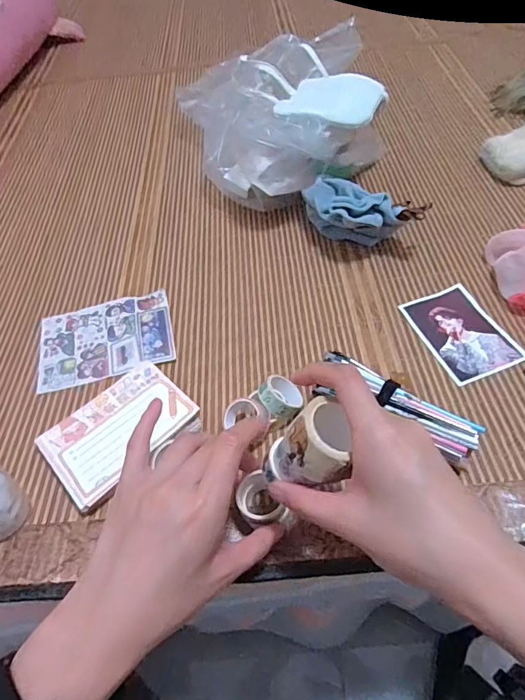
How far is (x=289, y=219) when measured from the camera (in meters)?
0.573

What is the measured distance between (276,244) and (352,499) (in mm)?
382

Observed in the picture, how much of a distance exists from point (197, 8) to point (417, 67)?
0.554m

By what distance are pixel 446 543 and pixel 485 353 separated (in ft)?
0.842

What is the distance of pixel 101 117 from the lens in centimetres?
78.2

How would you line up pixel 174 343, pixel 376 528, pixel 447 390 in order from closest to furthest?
pixel 376 528 < pixel 447 390 < pixel 174 343

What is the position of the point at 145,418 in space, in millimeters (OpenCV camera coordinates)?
(-82, 48, 318)

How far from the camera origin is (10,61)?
83.0 centimetres

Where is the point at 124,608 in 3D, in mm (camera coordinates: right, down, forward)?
(-72, 134, 236)

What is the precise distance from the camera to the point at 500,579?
20.6 centimetres

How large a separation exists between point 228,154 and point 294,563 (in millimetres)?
479

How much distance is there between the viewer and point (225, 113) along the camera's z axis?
1.964ft

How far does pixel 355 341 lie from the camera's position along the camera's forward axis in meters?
0.446

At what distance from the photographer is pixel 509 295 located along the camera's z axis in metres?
0.452

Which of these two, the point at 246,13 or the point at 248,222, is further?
the point at 246,13

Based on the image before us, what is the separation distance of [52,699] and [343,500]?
16.7 cm

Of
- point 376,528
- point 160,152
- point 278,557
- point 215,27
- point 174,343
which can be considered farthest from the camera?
point 215,27

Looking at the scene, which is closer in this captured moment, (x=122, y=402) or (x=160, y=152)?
(x=122, y=402)

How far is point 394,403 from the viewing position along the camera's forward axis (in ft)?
1.183

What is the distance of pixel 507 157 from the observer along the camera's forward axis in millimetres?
579

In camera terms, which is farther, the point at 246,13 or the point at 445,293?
the point at 246,13

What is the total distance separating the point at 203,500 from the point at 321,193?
386 mm

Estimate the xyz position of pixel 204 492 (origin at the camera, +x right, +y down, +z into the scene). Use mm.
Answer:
(-33, 82, 262)
